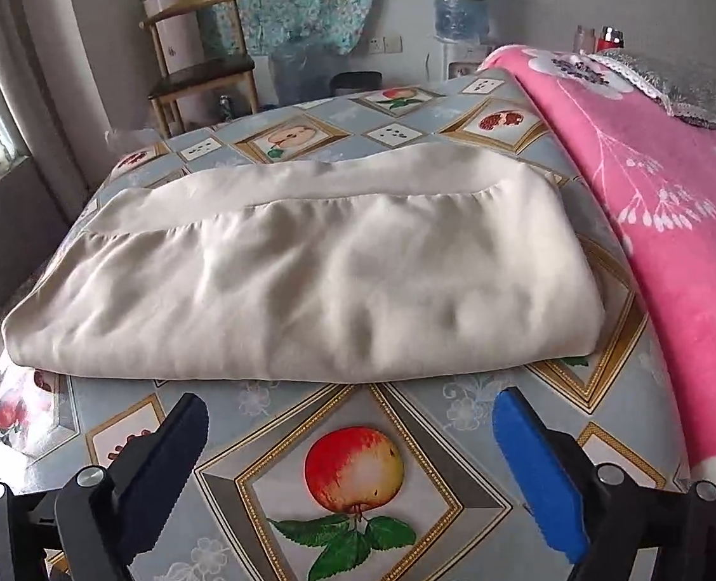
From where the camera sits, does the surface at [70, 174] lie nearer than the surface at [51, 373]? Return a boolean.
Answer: False
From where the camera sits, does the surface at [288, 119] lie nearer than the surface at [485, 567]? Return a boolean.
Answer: False
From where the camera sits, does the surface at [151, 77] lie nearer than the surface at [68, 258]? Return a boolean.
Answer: False
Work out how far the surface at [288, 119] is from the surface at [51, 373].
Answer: 19.4 in.
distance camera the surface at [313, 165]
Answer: 14.8 in.
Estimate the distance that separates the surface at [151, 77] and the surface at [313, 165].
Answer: 70.5 in.
